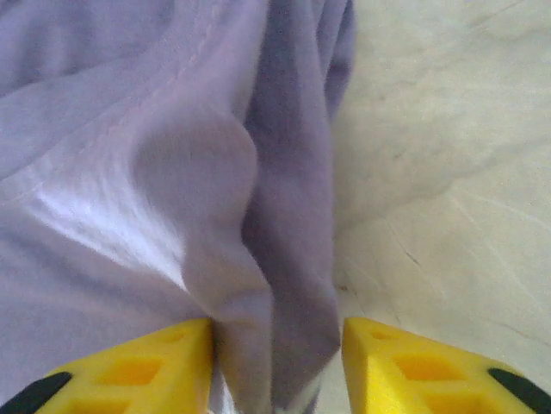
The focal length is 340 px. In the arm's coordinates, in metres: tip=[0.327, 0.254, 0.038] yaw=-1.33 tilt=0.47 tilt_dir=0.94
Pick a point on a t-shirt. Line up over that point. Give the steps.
T-shirt: pixel (129, 172)
Spot straight below the gripper: (276, 335)
Offset right in the picture ≈ -0.036 m
Offset up in the picture ≈ 0.045 m
Picture right, in the arm's axes = (cos(yaw), sin(yaw)) = (cos(-1.33), sin(-1.33)) = (0.238, -0.971)
Picture up, in the arm's axes = (-sin(yaw), cos(yaw)) = (0.971, 0.238)
Move = offset right · picture right + offset up · picture up = -0.036 · (0.238, -0.971) + 0.045 · (0.971, 0.238) = (0.035, 0.046) m
New position = tip + move = (0.327, 0.254) + (0.035, 0.046) = (0.362, 0.300) m
Length of the move = √(0.035² + 0.046²) = 0.058 m
Already lined up (within 0.02 m)? 0.058 ≥ 0.02, so no
